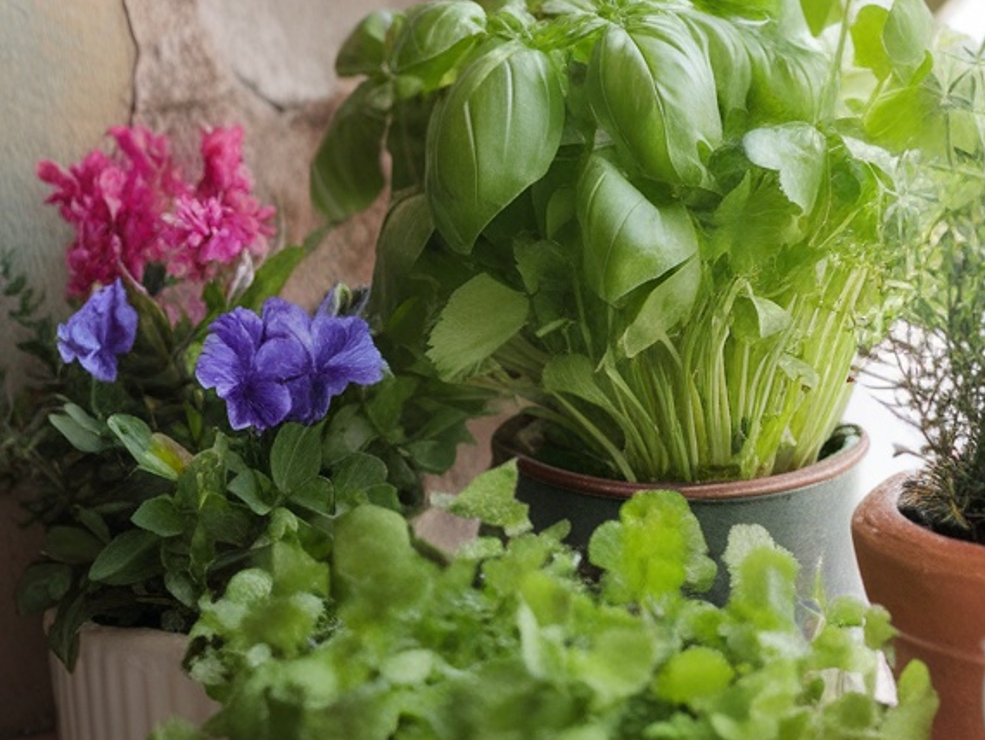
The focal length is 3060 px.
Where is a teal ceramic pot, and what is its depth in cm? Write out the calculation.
Location: (719, 507)
Opposite edges: (495, 459), (847, 519)
Apparent span = √((847 - 495)² + (519 - 459)²) = 357 px
True span ≈ 13.2 cm
Depth = focal length · true span / apparent span = 3060 · 13.2 / 357 = 113.1 cm
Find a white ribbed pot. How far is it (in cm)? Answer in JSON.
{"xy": [121, 730], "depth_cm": 112.2}
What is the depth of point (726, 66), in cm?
106.5
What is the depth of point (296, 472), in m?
1.08
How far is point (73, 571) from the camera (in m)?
1.13
